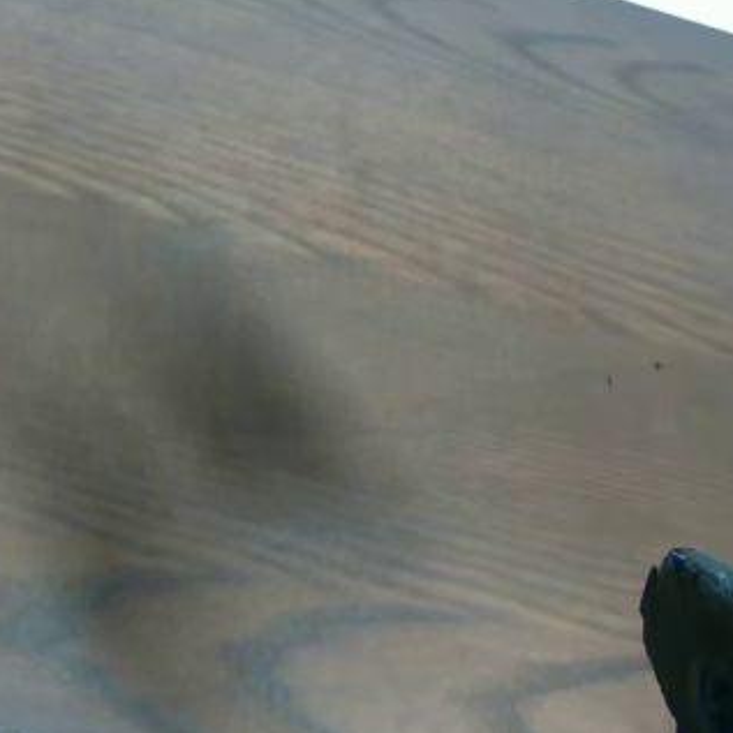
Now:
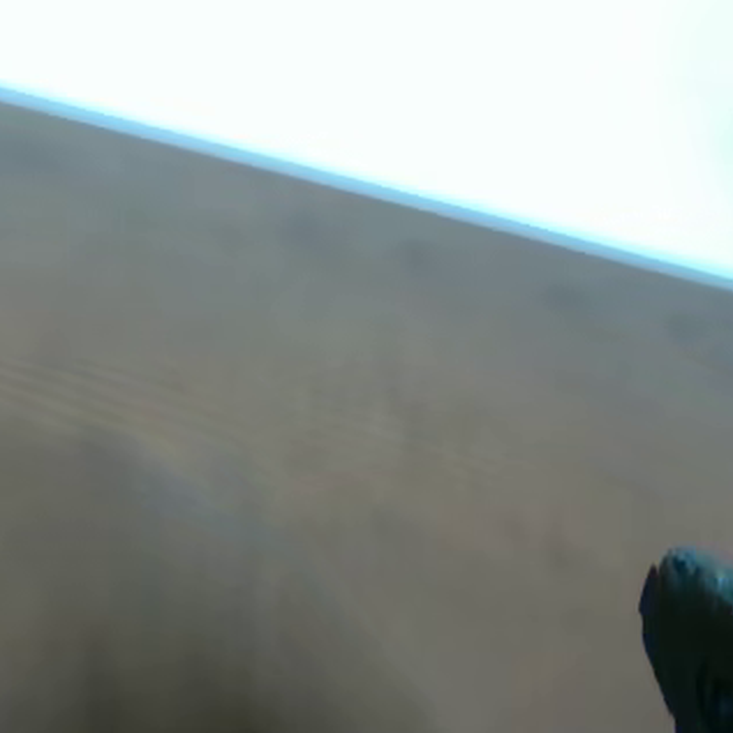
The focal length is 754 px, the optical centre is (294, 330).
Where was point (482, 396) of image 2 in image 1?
[426, 154]
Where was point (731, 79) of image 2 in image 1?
out of view
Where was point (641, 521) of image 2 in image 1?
[543, 267]
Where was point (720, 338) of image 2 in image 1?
[666, 92]
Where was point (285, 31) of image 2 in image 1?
out of view
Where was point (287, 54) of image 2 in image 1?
out of view
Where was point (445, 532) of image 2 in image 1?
[376, 276]
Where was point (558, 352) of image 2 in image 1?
[506, 109]
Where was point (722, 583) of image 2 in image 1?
on the gripper
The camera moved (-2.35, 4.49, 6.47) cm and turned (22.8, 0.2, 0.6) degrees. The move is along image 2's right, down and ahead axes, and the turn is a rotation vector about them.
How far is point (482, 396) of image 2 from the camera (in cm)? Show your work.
Same point in image 1: (426, 154)
Lens distortion: small
Corrected for the turn = (426, 154) rotated by (-22.8, -0.2, -0.6) degrees = (421, 457)
Shift in x = 421 - 482 = -61 px
Pixels from centre = 421 - 294 = 127 px
Depth = (focal length * move right - pixels from centre * move ahead) / shift = (754 * (-2.35) - 127 * 6.47) / (-61) = (-1771.9 - 821.69) / (-61) = -2593.59 / (-61) = 42.5 cm
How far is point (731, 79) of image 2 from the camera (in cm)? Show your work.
Same point in image 1: out of view, so can't triangulate
Estimated depth ~ 53.4 cm
